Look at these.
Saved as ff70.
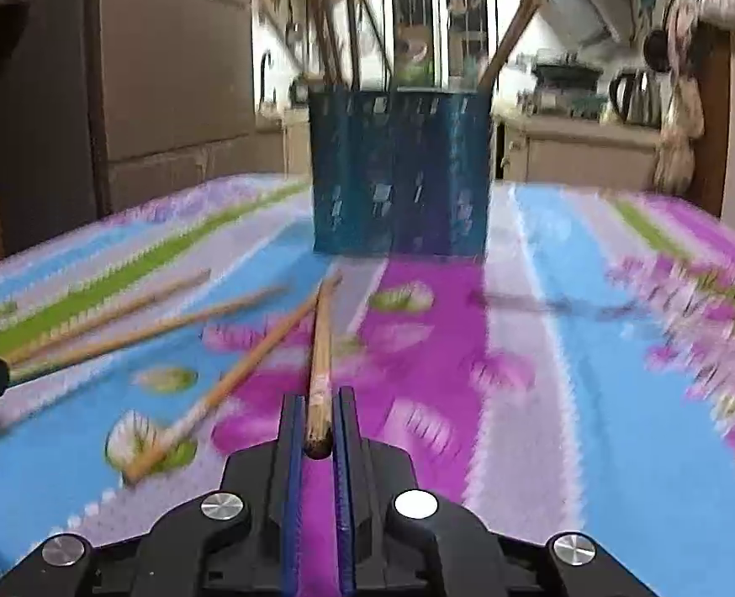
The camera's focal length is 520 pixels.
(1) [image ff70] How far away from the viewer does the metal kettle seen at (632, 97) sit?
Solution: 151.8 cm
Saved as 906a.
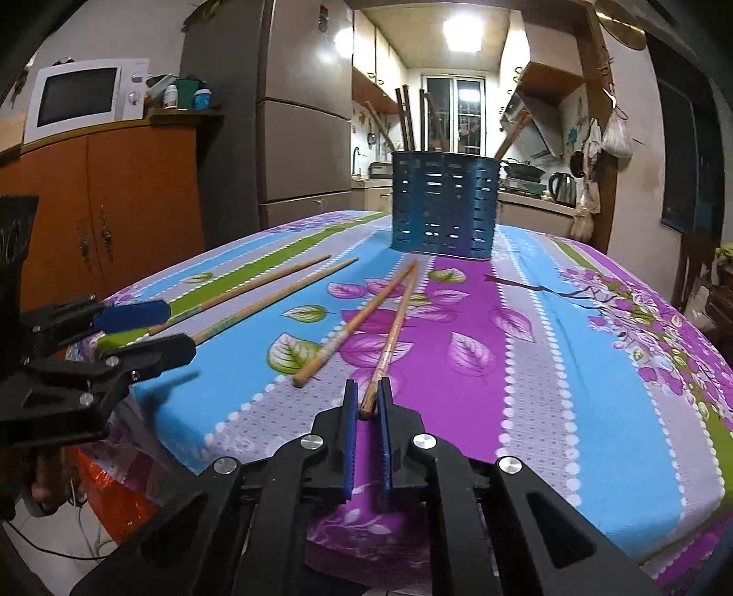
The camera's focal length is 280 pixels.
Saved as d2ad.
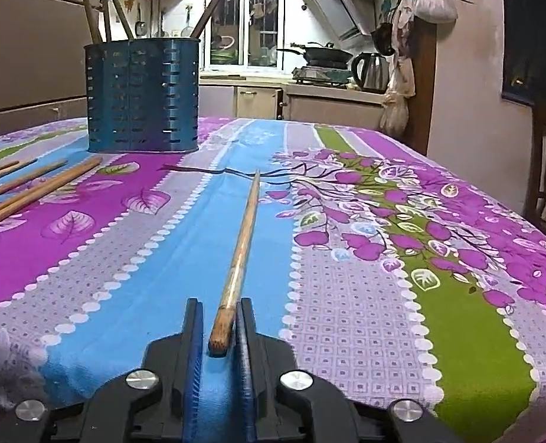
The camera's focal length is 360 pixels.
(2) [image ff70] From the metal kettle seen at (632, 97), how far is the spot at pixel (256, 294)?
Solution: 168.1 cm
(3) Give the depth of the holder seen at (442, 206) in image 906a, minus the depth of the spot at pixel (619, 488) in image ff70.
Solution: 17.5 cm
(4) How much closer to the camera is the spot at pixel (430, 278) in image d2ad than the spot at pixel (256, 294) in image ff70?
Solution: 16.9 cm
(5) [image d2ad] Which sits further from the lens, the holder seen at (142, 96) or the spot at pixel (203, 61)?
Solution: the spot at pixel (203, 61)
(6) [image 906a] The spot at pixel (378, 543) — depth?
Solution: 7.4 cm
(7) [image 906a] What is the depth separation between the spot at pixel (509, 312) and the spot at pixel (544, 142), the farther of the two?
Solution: 130.3 cm
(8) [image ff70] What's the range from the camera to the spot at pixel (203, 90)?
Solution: 103.4 cm
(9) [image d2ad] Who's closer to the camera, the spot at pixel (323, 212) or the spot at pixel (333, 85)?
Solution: the spot at pixel (323, 212)
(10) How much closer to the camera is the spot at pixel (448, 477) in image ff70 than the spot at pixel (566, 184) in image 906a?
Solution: 106.6 cm
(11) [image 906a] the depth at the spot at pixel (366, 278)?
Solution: 28.6 cm
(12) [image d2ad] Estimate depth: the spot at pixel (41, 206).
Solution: 22.9 cm
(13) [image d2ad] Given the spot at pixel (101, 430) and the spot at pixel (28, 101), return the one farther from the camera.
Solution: the spot at pixel (28, 101)
